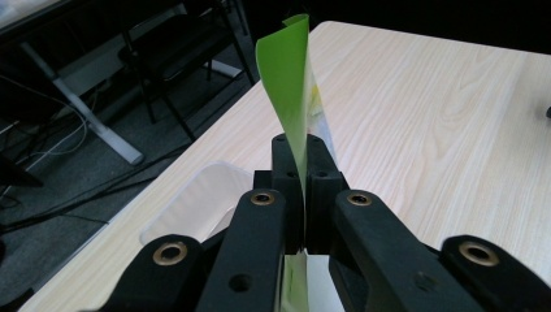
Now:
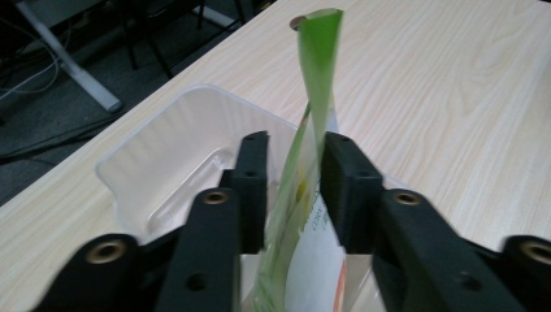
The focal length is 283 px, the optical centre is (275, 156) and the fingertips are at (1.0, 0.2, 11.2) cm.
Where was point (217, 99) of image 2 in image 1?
[228, 172]
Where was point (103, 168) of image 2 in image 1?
[145, 236]
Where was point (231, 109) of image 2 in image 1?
[240, 178]
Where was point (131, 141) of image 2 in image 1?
[164, 213]
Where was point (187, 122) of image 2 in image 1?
[206, 190]
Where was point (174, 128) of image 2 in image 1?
[196, 197]
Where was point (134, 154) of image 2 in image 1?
[166, 221]
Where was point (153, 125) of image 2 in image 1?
[180, 198]
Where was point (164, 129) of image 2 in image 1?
[188, 199]
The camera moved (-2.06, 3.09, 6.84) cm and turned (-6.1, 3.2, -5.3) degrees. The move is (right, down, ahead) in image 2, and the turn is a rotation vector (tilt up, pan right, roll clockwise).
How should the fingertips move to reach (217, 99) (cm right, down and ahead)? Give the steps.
Same point in image 1: (228, 172)
Lens distortion: small
With the camera's turn undone = (228, 172) rotated by (6.1, -3.2, 5.3) degrees = (212, 137)
Shift in y = 137 - 99 = 38 px
Pixels from centre = 137 - 156 = -19 px
Depth = (focal length × move down - pixels from centre × move ahead) / shift = (283 × 3.09 - (-19) × 6.84) / 38 = (874.47 - (-129.96)) / 38 = 1004.43 / 38 = 26.4 cm
Right of the camera = (x - centre x) × depth / focal length = (217 - 275) × 26.4 / 283 = -5.4 cm
Down from the camera = (y - centre y) × depth / focal length = (99 - 156) × 26.4 / 283 = -5.3 cm
Offset = (right, down, depth) - fingertips = (-5.4, -5.3, 26.4) - (1.0, 0.2, 11.2) = (-6.4, -5.5, 15.2) cm
If I closed now, would that point be between the fingertips? no
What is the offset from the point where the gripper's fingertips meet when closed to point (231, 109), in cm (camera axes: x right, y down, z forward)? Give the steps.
Same point in image 1: (240, 178)
Lens distortion: small
With the camera's turn undone = (240, 178) rotated by (6.1, -3.2, 5.3) degrees = (223, 144)
Shift in y = 144 - 109 = 35 px
Pixels from centre = 144 - 156 = -12 px
Depth = (focal length × move down - pixels from centre × move ahead) / shift = (283 × 3.09 - (-12) × 6.84) / 35 = (874.47 - (-82.08)) / 35 = 956.55 / 35 = 27.3 cm
Right of the camera = (x - centre x) × depth / focal length = (231 - 275) × 27.3 / 283 = -4.2 cm
Down from the camera = (y - centre y) × depth / focal length = (109 - 156) × 27.3 / 283 = -4.5 cm
Offset = (right, down, depth) - fingertips = (-4.2, -4.5, 27.3) - (1.0, 0.2, 11.2) = (-5.2, -4.7, 16.1) cm
If I closed now, would that point be between the fingertips? no
